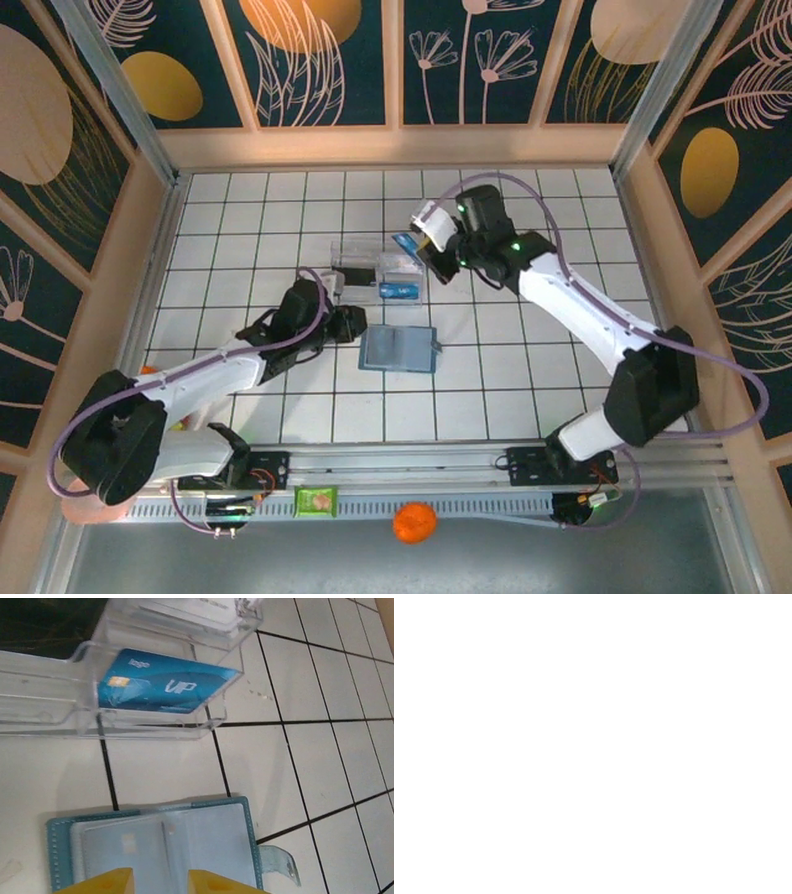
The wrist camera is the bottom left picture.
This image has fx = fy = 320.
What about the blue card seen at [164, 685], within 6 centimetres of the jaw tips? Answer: no
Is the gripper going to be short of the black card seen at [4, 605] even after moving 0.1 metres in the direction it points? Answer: no
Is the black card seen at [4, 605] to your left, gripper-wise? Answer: yes
